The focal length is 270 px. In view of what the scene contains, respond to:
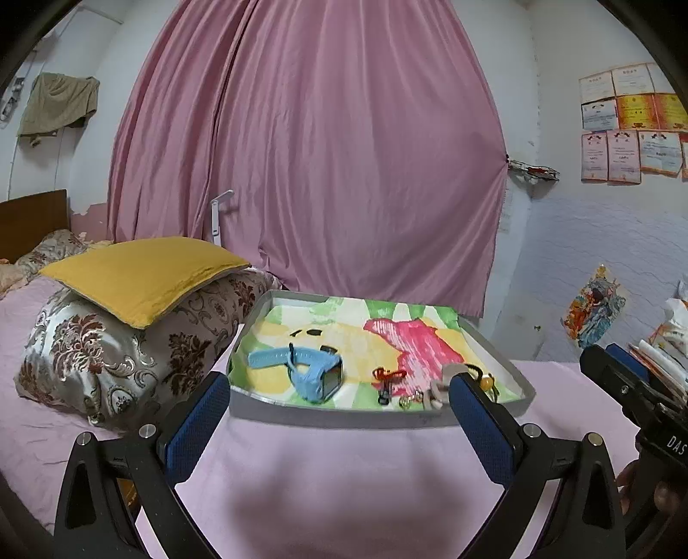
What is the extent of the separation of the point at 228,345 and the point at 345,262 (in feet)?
2.752

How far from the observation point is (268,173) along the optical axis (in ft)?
3.972

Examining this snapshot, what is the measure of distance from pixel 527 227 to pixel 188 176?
201.8 cm

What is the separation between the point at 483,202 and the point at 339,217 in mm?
806

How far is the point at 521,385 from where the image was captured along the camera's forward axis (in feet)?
0.908

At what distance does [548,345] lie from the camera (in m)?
1.012

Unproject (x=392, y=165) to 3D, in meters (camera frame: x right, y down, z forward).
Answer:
(0.257, -0.658, 1.158)

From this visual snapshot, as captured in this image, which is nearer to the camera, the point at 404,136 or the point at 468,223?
the point at 404,136

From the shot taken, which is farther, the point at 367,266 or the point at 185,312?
the point at 367,266

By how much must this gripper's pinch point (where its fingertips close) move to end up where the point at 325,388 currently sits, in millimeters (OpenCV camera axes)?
(-13, 50, 112)

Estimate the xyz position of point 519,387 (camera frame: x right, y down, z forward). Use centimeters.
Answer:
(23.9, 11.6, 27.9)

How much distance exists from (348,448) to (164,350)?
435mm

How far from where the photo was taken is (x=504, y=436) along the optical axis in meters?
0.063

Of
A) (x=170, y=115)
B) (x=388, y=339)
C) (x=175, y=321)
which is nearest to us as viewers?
(x=388, y=339)

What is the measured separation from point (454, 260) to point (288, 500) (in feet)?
4.615

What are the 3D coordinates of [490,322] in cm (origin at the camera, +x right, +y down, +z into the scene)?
(97.6, 14.6, 150.9)

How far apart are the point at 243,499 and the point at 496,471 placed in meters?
0.161

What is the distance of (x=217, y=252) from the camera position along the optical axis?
0.769 meters

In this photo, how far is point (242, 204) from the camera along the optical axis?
1298 millimetres

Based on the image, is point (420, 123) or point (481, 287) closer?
point (420, 123)

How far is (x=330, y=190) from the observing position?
48.88 inches

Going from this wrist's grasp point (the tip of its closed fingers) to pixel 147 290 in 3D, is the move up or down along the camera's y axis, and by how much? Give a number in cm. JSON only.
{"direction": "up", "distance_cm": 5.2}

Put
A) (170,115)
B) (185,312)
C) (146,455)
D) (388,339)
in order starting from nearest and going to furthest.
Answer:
(146,455), (388,339), (185,312), (170,115)

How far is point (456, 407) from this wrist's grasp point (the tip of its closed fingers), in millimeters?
60

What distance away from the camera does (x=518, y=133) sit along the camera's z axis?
1075mm

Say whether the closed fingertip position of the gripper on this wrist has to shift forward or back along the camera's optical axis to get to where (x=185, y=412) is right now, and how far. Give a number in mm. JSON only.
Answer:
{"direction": "back", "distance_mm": 55}

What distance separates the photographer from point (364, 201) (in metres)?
1.239
